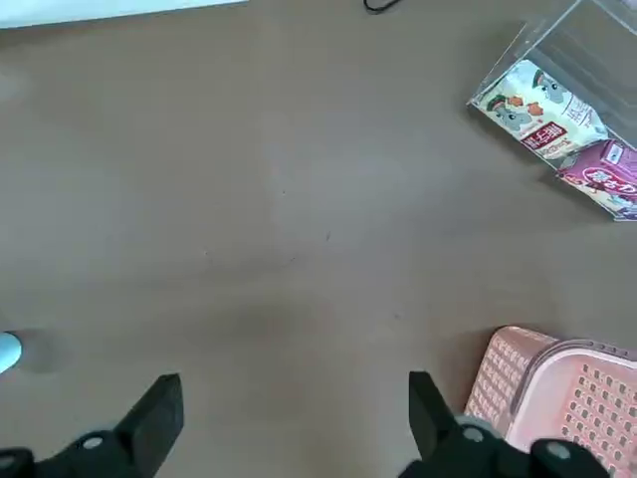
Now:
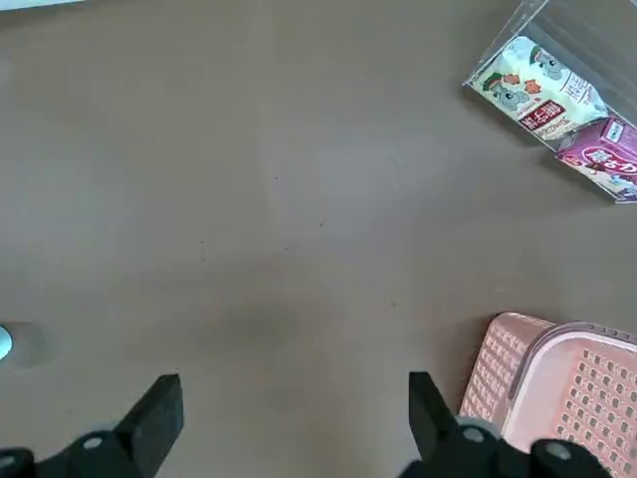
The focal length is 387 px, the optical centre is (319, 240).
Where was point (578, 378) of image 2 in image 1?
[578, 392]
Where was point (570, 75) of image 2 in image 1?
[572, 98]
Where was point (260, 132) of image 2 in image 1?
[269, 147]
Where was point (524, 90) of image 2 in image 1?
[526, 111]
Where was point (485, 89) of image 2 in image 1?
[488, 109]
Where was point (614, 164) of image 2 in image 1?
[614, 185]
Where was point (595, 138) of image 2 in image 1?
[596, 160]
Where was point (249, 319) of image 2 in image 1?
[255, 329]
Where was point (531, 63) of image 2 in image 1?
[535, 86]
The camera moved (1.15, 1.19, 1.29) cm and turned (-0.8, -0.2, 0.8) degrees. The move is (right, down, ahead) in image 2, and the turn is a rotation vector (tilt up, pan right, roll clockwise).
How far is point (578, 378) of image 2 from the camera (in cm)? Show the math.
Match in image 1: (578, 392)
Lens distortion: small
Corrected for the turn = (578, 392) rotated by (0.8, 0.2, -0.8) degrees = (581, 383)
Disparity in y = 383 − 378 = 5 px, too small to triangulate
Depth ≈ 62.5 cm
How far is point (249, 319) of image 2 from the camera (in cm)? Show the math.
Match in image 1: (255, 329)
Lens distortion: small
Corrected for the turn = (255, 329) rotated by (0.8, 0.2, -0.8) degrees = (258, 324)
Disparity in x = 258 − 249 = 9 px, too small to triangulate
Depth ≈ 62.9 cm
